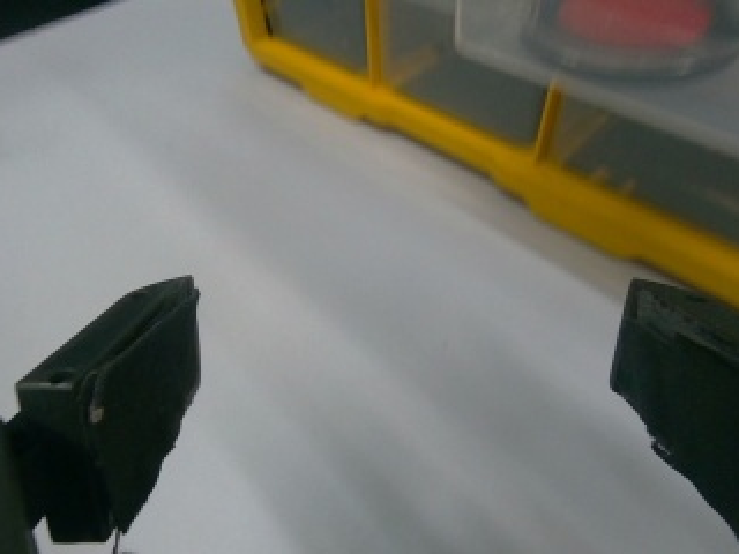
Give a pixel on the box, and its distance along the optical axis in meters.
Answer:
(562, 195), 0.253 meters

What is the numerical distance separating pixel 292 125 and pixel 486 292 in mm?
187

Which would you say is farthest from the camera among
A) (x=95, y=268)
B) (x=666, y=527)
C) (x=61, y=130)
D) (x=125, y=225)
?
(x=61, y=130)

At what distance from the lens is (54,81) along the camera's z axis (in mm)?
412

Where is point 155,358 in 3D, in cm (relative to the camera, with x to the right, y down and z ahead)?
(-3.2, 1.2, 7.5)

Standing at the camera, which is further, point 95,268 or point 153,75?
point 153,75

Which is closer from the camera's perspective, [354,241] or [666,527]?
[666,527]

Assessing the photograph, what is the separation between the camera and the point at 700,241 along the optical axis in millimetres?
222

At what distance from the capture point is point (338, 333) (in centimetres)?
23.3

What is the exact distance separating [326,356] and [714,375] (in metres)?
0.170

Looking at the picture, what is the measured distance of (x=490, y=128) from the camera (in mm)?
278

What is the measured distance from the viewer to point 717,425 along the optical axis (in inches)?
2.85

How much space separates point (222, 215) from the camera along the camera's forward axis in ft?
0.953

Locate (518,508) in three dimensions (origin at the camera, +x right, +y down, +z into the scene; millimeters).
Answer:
(53, 83, 180)

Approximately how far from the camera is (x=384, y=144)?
0.327 meters

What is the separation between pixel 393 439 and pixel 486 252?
11.1cm

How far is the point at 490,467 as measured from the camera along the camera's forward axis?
0.190 meters

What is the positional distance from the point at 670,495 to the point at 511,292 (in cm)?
10.2
